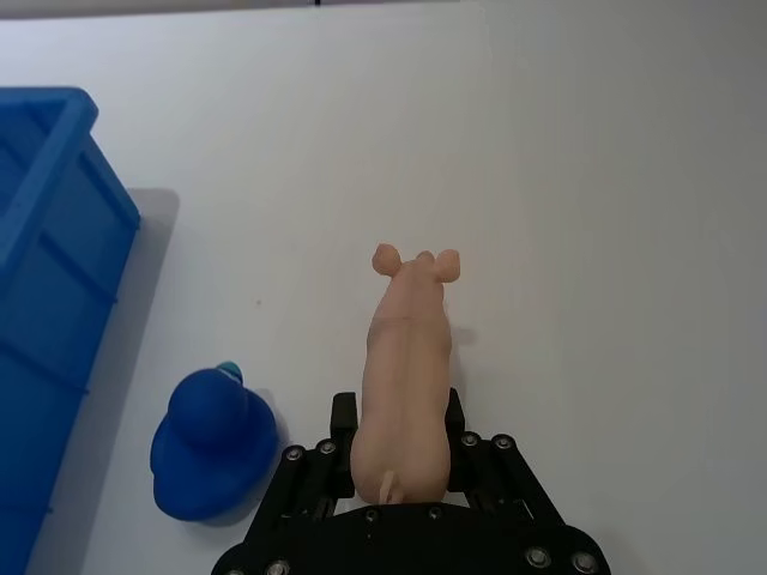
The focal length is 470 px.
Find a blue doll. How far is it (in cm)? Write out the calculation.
Location: (217, 447)
Endpoints: (183, 520), (241, 382)
Apparent size = sqrt((241 - 183)**2 + (520 - 382)**2) = 150 px
True size ~ 5.0 cm
Depth = focal length * true size / apparent size = 470 * 5.0 / 150 = 15.7 cm
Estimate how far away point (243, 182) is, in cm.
27.9
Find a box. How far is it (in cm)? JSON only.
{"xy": [48, 240], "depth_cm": 18.5}
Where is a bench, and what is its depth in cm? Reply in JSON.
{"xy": [599, 180], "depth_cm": 27.2}
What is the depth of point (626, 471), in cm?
18.4
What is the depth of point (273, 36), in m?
0.365
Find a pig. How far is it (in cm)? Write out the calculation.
Location: (406, 361)
Endpoints: (364, 373), (450, 377)
Apparent size = sqrt((450 - 364)**2 + (377 - 373)**2) = 86 px
True size ~ 2.9 cm
Depth = focal length * true size / apparent size = 470 * 2.9 / 86 = 15.8 cm
